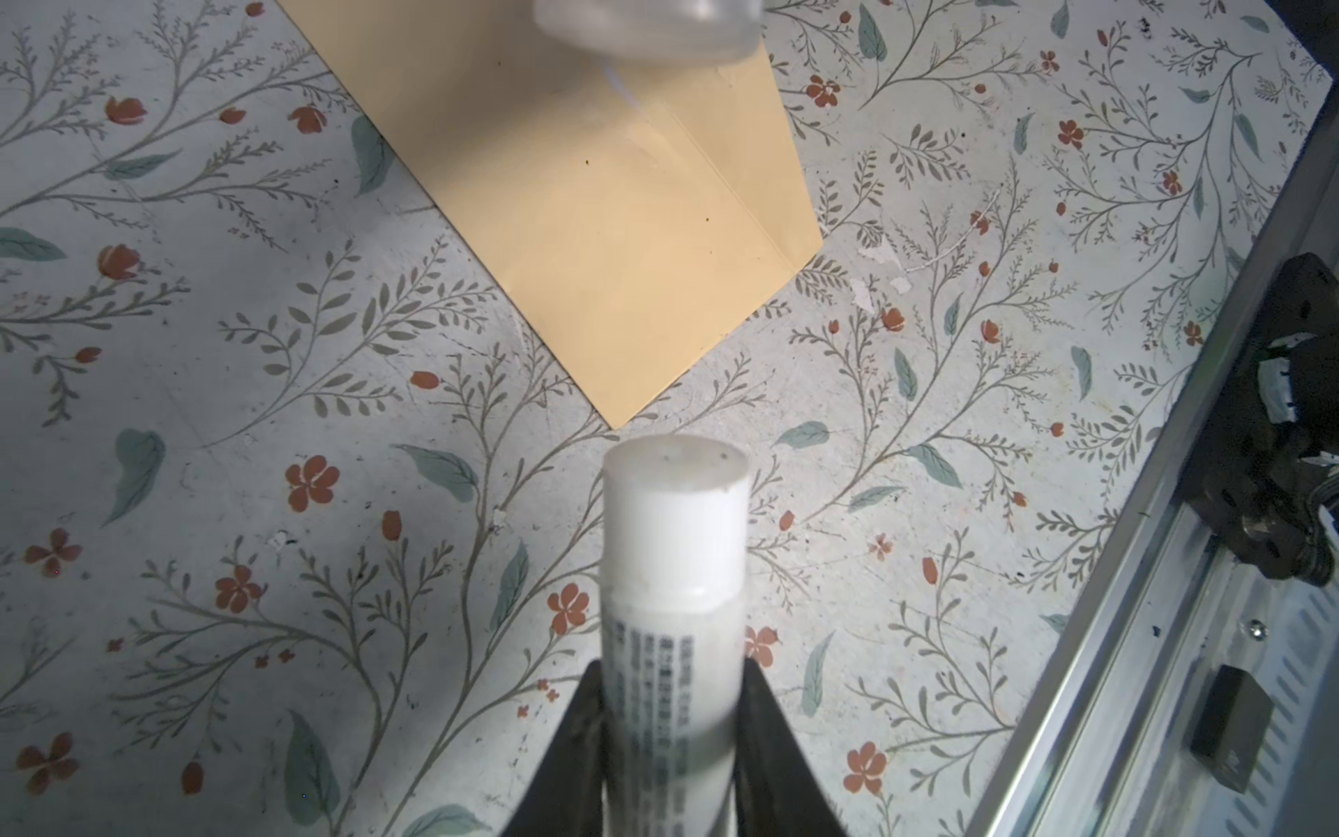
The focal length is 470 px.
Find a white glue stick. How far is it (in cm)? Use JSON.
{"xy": [676, 480], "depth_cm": 6.4}
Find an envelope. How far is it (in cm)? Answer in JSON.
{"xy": [616, 181], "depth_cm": 20.2}
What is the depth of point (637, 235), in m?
0.200
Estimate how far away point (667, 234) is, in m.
0.203
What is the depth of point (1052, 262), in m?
0.257
